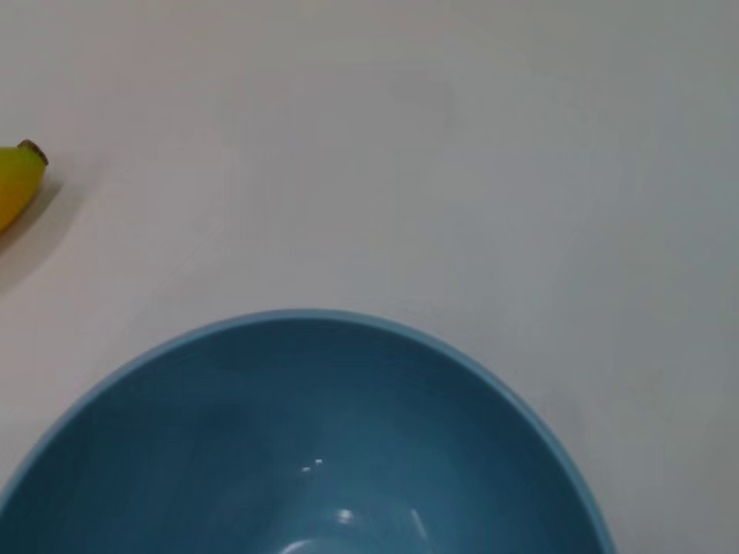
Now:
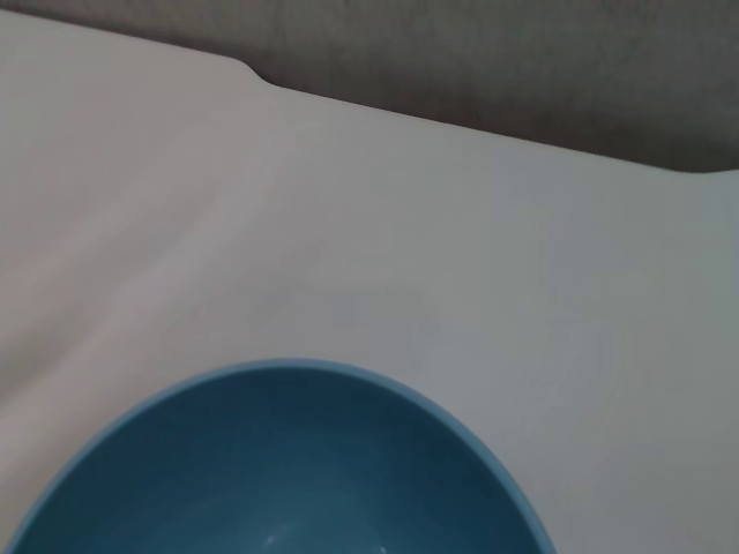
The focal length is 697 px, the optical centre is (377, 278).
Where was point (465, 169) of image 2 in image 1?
out of view
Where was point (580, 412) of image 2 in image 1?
[589, 188]
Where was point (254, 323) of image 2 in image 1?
[201, 97]
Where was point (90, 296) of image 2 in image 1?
[1, 69]
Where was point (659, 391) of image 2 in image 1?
[683, 160]
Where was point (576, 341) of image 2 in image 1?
[588, 105]
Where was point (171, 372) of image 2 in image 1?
[106, 157]
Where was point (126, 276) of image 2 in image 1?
[41, 44]
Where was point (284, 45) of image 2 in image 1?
out of view
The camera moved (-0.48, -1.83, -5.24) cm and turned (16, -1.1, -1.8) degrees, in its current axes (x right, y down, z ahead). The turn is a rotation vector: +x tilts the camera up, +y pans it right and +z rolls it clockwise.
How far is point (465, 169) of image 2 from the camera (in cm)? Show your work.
In image 1: out of view, so can't triangulate
Estimated depth: about 47.4 cm
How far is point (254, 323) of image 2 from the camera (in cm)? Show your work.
In image 1: (201, 97)
Lens distortion: small
Corrected for the turn = (201, 97) rotated by (-16, 1.1, 1.8) degrees = (223, 291)
Disparity in y = 291 - 323 = -32 px
Pixels from centre = 291 - 278 = 13 px
Depth = (focal length * move down - pixels from centre * move ahead) / disparity = (697 * (-1.83) - 13 * (-5.24)) / (-32) = (-1275.51 - (-68.12)) / (-32) = -1207.39 / (-32) = 37.7 cm
